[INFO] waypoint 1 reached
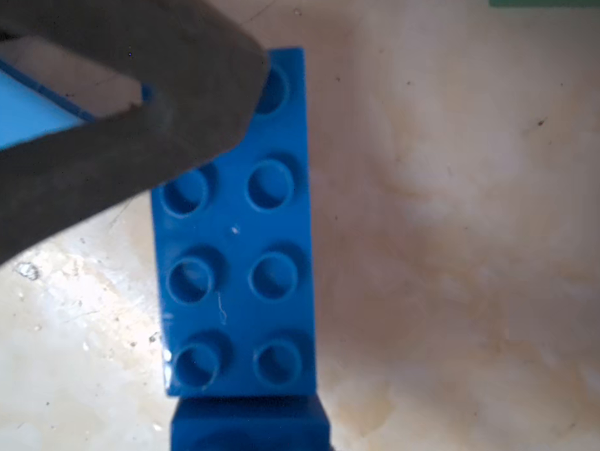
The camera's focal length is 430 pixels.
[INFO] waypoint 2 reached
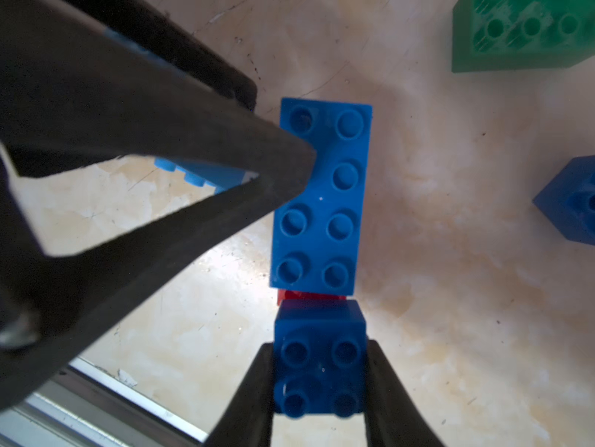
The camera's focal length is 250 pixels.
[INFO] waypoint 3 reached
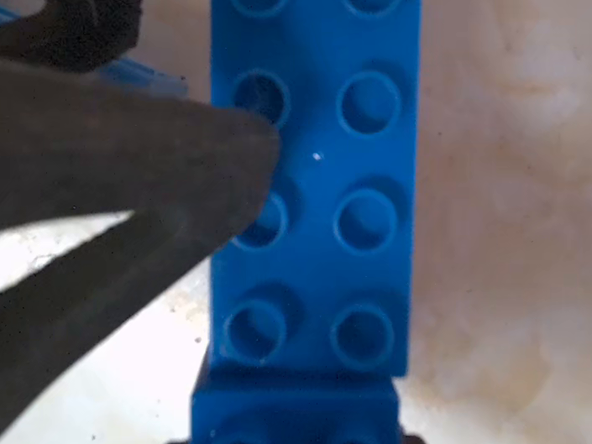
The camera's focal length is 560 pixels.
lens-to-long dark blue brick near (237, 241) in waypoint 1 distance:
8.4 centimeters
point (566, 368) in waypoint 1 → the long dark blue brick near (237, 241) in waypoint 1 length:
12.7 centimeters
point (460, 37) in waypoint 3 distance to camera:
13.9 centimeters
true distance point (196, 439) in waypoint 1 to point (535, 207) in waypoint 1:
12.4 centimeters
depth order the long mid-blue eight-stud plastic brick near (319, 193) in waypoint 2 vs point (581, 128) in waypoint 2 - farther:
point (581, 128) in waypoint 2
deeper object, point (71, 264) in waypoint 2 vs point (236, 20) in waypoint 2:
point (236, 20) in waypoint 2
